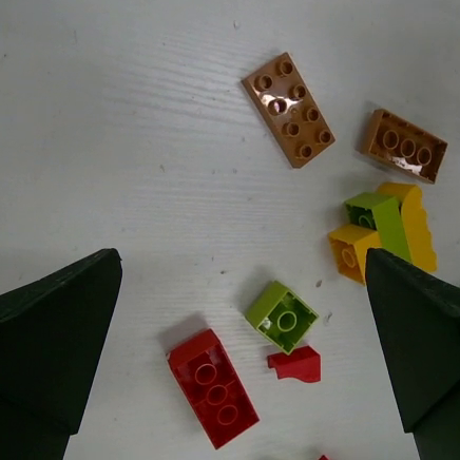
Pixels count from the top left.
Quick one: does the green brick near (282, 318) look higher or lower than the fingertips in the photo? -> lower
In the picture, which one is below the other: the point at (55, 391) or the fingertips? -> the point at (55, 391)
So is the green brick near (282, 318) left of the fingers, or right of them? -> right
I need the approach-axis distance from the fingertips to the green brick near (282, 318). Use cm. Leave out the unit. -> 3.1
